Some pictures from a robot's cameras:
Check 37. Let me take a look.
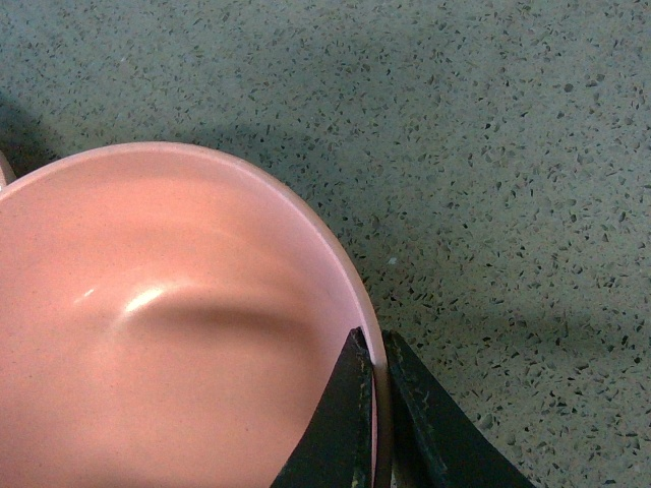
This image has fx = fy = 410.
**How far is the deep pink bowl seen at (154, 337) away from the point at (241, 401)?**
0.038 m

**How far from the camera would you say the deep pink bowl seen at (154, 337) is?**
0.140 m

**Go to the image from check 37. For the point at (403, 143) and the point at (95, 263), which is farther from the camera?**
the point at (403, 143)

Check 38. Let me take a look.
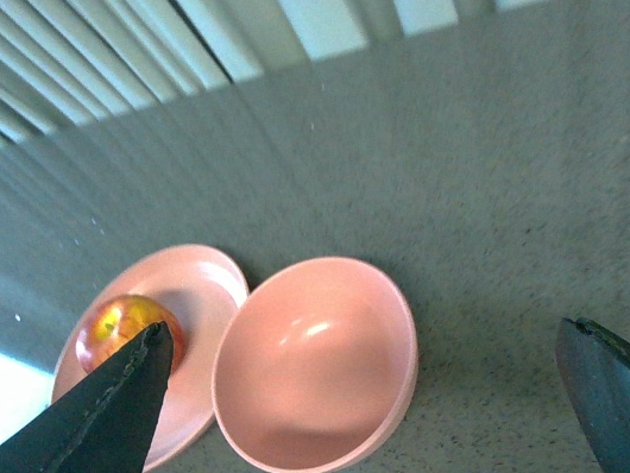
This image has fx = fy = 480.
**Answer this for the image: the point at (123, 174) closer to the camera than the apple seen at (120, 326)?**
no

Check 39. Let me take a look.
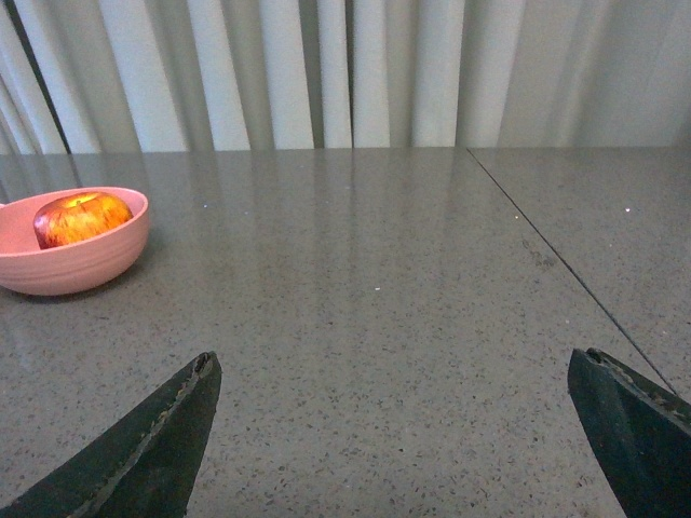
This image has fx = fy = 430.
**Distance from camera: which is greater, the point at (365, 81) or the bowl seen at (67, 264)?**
the point at (365, 81)

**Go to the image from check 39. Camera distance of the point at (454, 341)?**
0.294 m

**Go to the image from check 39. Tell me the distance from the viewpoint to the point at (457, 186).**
0.557 m

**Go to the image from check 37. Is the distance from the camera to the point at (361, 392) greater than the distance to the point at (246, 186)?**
no

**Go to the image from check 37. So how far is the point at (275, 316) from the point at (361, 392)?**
0.061 m

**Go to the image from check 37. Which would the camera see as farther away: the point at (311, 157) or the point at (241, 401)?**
the point at (311, 157)

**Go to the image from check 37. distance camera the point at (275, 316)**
0.131 m

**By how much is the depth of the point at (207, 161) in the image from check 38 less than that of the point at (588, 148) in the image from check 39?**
0.134 m

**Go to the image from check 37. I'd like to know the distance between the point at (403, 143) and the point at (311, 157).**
0.036 m

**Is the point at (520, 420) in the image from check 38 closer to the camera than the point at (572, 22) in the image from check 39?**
yes

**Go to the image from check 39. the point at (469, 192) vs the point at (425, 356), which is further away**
the point at (469, 192)

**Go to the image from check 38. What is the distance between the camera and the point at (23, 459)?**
0.064 m

